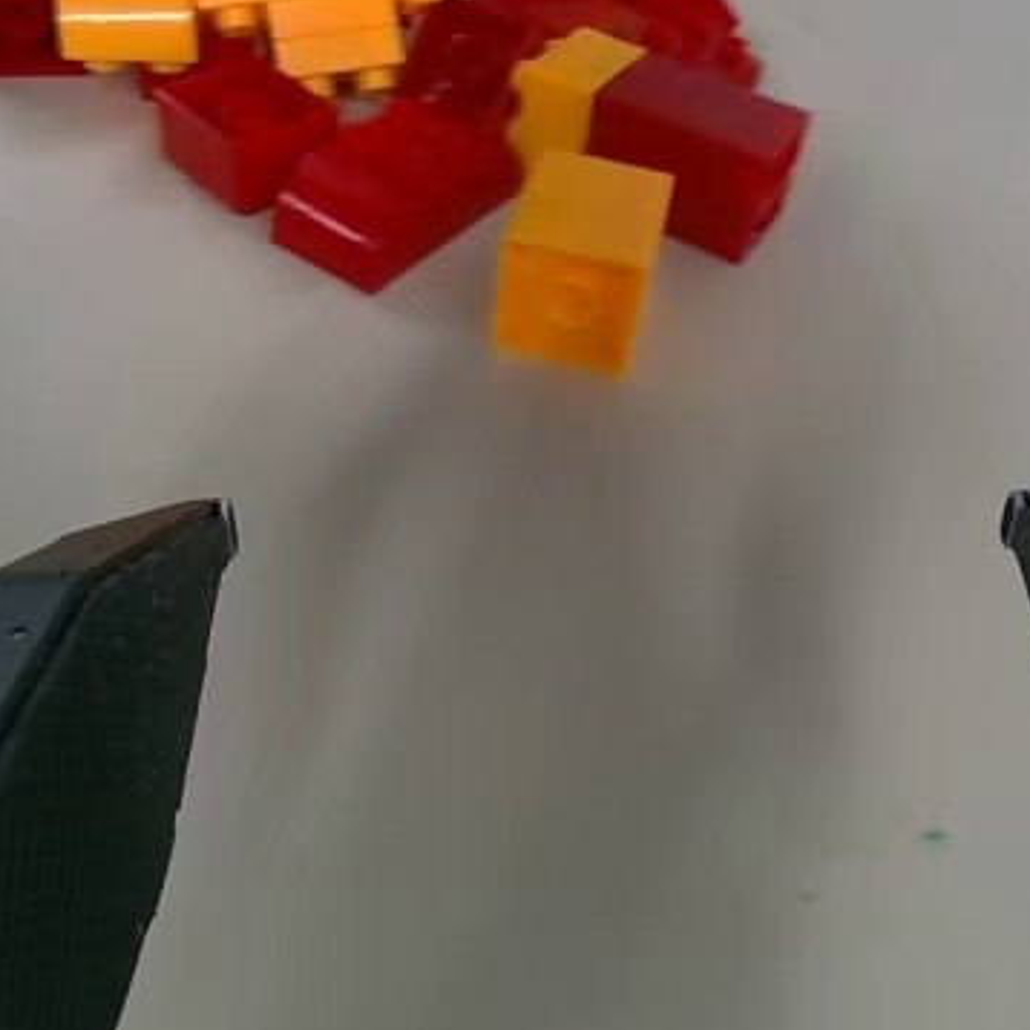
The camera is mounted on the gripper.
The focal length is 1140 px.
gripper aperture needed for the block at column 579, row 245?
0.03 m
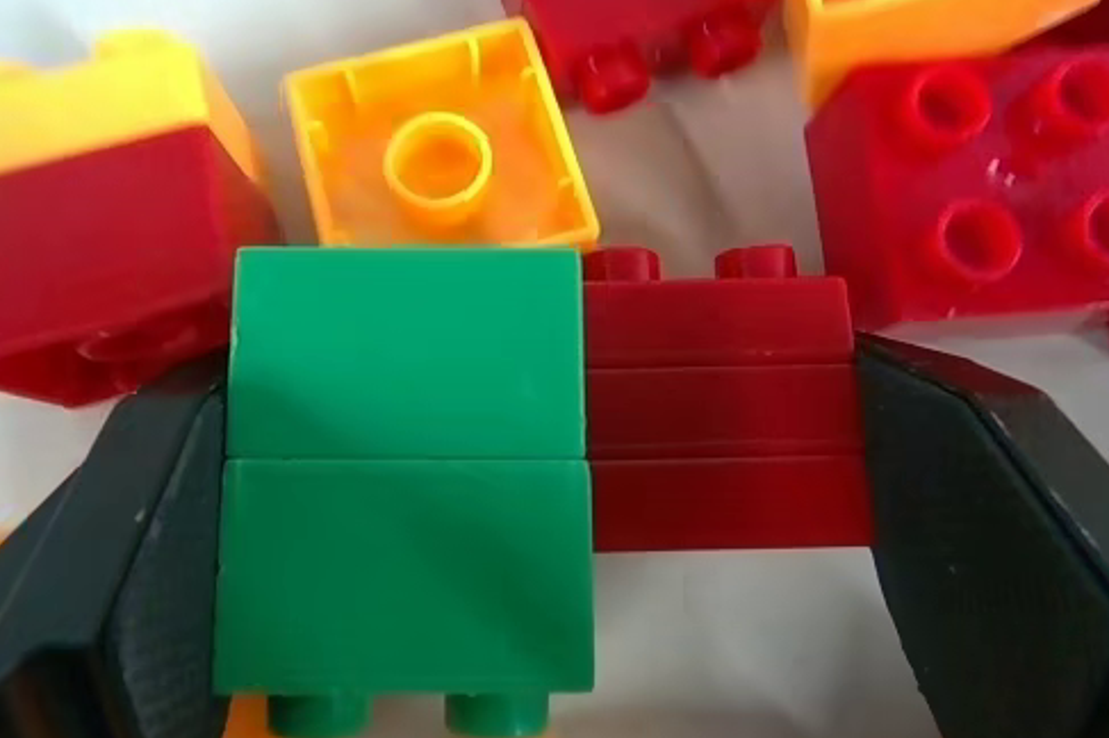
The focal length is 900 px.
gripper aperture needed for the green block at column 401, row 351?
0.02 m
